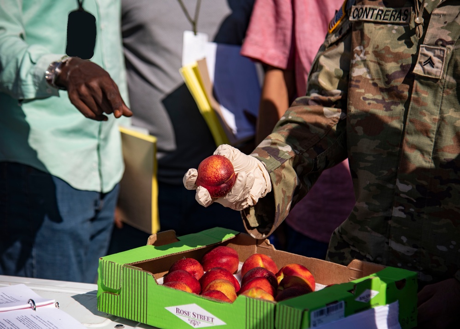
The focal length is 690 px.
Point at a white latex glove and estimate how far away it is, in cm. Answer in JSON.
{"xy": [243, 183], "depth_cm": 114.1}
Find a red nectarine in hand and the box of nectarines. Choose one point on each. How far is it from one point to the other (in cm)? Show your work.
Red nectarine in hand: at (216, 175), depth: about 111.9 cm
Box of nectarines: at (242, 285), depth: about 117.9 cm
Gap across the image: about 19.2 cm
Depth gap = 117.9 - 111.9 = 6.0 cm
Straight-line distance = sqrt(gap across the image^2 + depth gap^2) = sqrt(19.2^2 + 6.0^2) = 20.1 cm
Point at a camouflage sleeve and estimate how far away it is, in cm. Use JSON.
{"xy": [306, 137], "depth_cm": 128.1}
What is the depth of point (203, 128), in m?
1.935
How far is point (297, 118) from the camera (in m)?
1.304
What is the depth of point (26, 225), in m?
1.698
